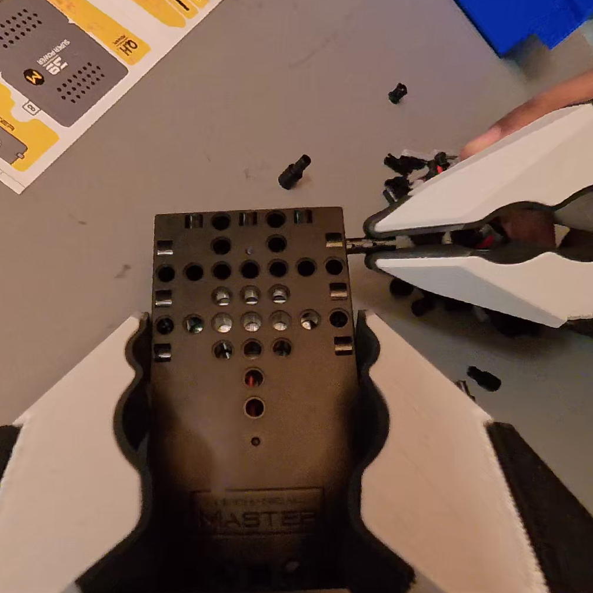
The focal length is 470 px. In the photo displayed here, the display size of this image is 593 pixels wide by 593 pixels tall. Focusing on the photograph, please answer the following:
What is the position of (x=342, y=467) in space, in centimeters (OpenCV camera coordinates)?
(1.1, 4.4, 11.7)

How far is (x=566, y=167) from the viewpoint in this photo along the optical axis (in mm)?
145

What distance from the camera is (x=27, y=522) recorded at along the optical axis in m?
0.064

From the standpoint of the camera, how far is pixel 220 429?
0.387ft

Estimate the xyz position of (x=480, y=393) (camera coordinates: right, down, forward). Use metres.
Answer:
(0.088, 0.050, 0.236)

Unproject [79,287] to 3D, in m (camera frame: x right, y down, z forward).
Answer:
(-0.068, -0.001, 0.144)

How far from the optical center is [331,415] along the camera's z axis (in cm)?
12.2

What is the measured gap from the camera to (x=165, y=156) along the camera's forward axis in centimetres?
18.5

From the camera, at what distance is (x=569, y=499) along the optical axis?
0.251 ft

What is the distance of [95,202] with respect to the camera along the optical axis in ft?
0.524

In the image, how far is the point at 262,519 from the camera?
0.359ft

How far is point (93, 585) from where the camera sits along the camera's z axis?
0.057 m
